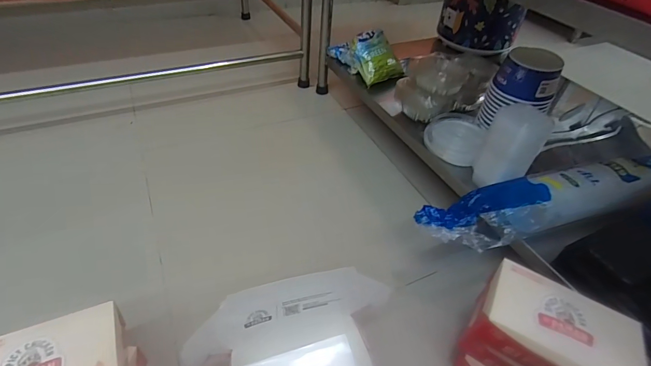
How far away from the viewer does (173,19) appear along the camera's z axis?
164.0cm

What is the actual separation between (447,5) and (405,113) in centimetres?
51.7

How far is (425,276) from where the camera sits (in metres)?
0.707

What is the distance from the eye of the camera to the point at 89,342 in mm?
453

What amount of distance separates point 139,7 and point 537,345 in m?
1.849

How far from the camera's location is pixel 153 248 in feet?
2.289

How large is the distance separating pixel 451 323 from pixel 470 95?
54.2 centimetres

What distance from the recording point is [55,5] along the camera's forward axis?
1.425m

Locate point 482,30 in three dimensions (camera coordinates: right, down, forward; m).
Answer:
(0.481, -0.467, 1.086)

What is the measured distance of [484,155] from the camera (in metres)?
0.670

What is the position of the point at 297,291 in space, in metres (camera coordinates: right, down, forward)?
(-0.044, 0.168, 0.551)

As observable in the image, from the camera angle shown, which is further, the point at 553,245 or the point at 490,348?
the point at 553,245

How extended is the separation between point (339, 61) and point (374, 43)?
4.81 inches

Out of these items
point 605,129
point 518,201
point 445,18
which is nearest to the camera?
point 518,201

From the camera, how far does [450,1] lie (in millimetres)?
1140

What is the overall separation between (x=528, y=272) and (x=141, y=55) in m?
1.840

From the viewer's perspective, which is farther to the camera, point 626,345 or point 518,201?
point 518,201

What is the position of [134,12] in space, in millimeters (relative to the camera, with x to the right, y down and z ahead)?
(-850, -758, 1580)

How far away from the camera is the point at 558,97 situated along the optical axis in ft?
6.163

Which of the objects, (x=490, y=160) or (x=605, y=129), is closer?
(x=490, y=160)

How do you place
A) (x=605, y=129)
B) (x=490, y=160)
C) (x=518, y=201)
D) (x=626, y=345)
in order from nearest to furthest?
1. (x=626, y=345)
2. (x=518, y=201)
3. (x=490, y=160)
4. (x=605, y=129)

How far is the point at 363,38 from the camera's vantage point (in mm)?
973

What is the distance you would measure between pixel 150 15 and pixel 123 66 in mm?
289
